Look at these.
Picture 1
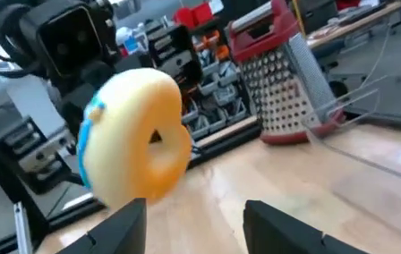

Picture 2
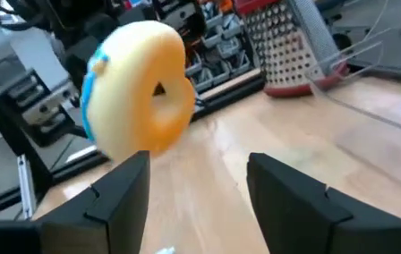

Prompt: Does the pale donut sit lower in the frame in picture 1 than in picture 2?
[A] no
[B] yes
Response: [B]

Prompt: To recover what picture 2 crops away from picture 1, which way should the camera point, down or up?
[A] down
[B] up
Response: [B]

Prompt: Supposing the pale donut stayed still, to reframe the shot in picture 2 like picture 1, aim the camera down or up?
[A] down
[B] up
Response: [B]

